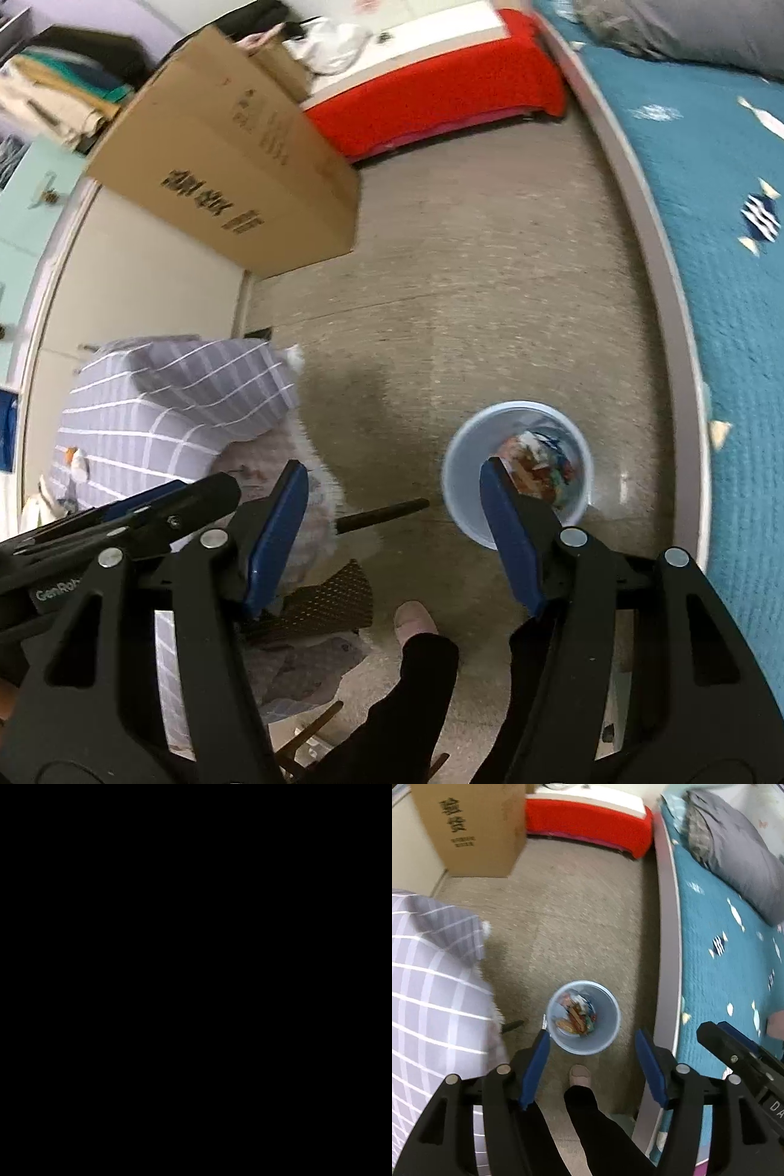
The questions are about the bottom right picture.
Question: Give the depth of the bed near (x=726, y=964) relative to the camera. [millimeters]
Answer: 569

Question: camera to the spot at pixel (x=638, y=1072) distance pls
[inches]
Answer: 33.9

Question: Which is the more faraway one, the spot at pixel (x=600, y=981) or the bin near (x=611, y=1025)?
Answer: spot at pixel (x=600, y=981)

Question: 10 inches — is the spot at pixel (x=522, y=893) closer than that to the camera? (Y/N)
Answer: N

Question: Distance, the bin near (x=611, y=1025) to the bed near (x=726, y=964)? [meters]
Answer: 0.506

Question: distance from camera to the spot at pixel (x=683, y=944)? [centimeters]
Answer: 55.4

